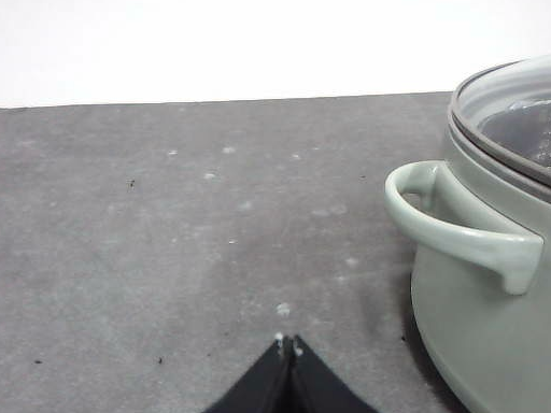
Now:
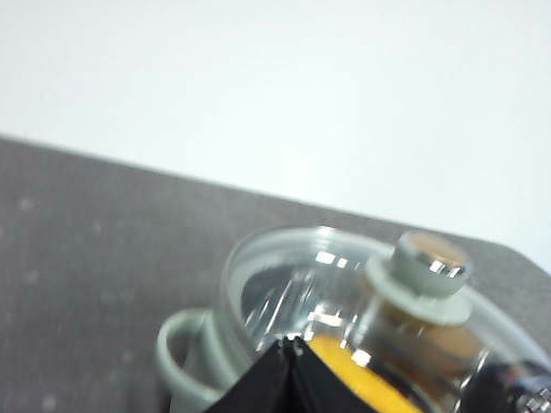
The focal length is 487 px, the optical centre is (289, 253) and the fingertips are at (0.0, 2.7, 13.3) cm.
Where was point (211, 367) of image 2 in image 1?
[462, 211]
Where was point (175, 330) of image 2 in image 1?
[406, 181]
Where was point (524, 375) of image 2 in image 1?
out of view
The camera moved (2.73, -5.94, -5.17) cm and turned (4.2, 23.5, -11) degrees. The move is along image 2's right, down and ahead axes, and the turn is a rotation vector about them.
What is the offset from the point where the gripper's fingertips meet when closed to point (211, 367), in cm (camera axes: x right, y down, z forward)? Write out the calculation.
Same point in image 1: (462, 211)
Lens distortion: small
Corrected for the turn = (462, 211) rotated by (-4.2, -23.5, 11) degrees = (258, 262)
Disparity in y = 262 − 367 = -105 px
Pixels from centre = 262 − 253 = 9 px
Depth = (focal length × move down − pixels from centre × move ahead) ÷ disparity = (487 × (-5.94) − 9 × (-5.17)) ÷ (-105) = (-2892.78 − (-46.53)) ÷ (-105) = -2846.25 ÷ (-105) = 27.1 cm
Right of the camera = (x − centre x) × depth ÷ focal length = (211 − 289) × 27.1 ÷ 487 = -4.3 cm
Down from the camera = (y − centre y) × depth ÷ focal length = (367 − 253) × 27.1 ÷ 487 = 6.3 cm
From the fingertips = (right, down, depth) − fingertips = (-4.3, 6.3, 27.1) − (0.0, 2.7, 13.3) = (-4.3, 3.6, 13.8) cm
Would the fingertips close on that exact spot? no
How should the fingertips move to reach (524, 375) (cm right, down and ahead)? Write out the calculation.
Same point in image 1: out of view, so can't triangulate
Estimated depth ≈ 33.3 cm
Right of the camera = (x − centre x) × depth ÷ focal length = (524 − 289) × 33.3 ÷ 487 = 16.1 cm
Down from the camera = (y − centre y) × depth ÷ focal length = (375 − 253) × 33.3 ÷ 487 = 8.3 cm
From the fingertips = (right, down, depth) − fingertips = (16.1, 8.3, 33.3) − (0.0, 2.7, 13.3) = (16.1, 5.6, 20.0) cm
Would the fingertips close on that exact spot? no
